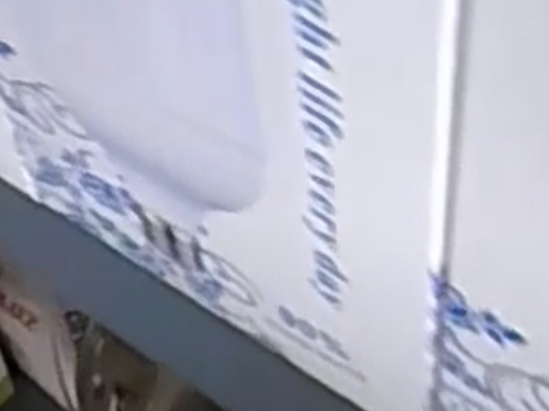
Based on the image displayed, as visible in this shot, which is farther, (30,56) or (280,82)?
(30,56)

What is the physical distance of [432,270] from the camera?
20.6 centimetres

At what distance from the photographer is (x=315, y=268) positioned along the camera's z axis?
229 millimetres

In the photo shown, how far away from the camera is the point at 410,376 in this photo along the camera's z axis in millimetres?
239

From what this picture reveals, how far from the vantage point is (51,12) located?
9.03 inches

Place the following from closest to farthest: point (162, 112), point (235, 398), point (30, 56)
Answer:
1. point (162, 112)
2. point (30, 56)
3. point (235, 398)

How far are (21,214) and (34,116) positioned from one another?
2.32 inches

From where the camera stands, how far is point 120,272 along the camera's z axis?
0.992ft

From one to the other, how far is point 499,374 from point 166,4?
0.289 feet

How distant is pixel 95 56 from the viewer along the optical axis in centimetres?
22.9

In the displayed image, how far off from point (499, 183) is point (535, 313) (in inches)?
1.18

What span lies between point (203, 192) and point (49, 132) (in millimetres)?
52

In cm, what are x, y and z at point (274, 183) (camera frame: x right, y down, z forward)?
(0.0, -0.4, 21.6)

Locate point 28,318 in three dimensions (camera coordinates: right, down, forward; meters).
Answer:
(-0.155, 0.072, 0.743)

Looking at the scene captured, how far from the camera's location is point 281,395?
283mm

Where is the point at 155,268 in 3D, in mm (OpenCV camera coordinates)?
(-29, 15, 288)

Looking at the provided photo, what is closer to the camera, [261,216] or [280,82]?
[280,82]

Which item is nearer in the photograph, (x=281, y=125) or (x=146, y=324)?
(x=281, y=125)

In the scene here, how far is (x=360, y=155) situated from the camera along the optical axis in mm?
194

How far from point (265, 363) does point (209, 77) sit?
95 mm

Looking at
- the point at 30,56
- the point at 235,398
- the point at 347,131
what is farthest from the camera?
the point at 235,398

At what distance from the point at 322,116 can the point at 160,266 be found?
10.5 cm

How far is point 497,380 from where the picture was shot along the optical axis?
0.22 meters
